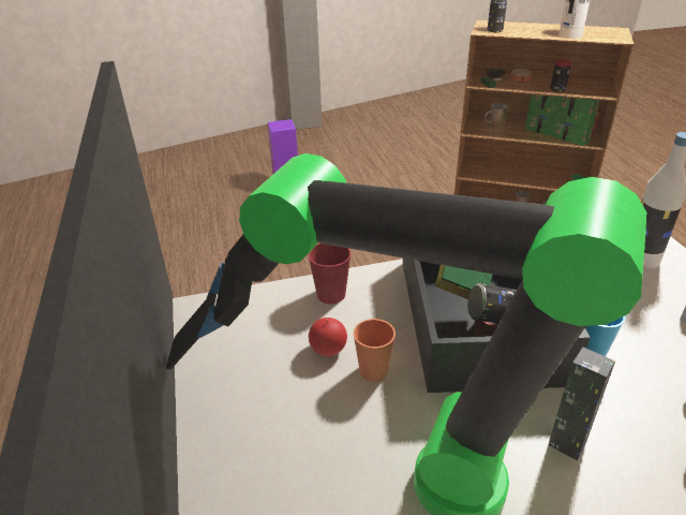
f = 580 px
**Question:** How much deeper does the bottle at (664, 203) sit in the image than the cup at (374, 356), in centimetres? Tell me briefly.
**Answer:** About 20.1 centimeters.

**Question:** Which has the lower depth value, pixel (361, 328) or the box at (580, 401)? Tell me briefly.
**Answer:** The box at (580, 401) is closer to the camera.

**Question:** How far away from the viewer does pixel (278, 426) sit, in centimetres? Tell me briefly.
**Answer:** Close to 97.5 centimeters.

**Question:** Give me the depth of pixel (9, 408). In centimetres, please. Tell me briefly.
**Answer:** Around 222.7 centimeters.

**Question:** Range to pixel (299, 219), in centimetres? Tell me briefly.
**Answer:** Depth: 70.2 centimeters.

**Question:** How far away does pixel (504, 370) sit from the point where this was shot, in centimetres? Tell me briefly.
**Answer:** I'd say 66.5 centimeters.

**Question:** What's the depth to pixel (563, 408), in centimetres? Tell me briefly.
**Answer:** 87.5 centimeters.

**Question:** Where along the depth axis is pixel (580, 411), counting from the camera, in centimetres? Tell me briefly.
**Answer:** The depth is 85.7 centimeters.

